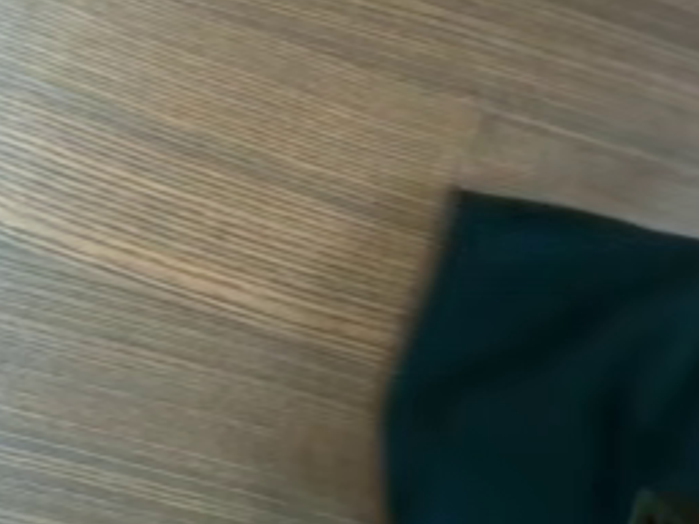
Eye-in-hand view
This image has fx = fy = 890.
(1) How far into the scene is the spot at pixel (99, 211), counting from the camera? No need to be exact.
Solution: Approx. 0.30m.
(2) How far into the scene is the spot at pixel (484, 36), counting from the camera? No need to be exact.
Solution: Approx. 0.34m.
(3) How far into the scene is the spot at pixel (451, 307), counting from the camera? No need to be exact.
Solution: Approx. 0.33m.
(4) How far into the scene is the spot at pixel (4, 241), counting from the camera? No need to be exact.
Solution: Approx. 0.29m.
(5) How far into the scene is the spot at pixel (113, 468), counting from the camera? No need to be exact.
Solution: Approx. 0.31m.
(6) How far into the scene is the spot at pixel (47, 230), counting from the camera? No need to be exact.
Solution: Approx. 0.30m.
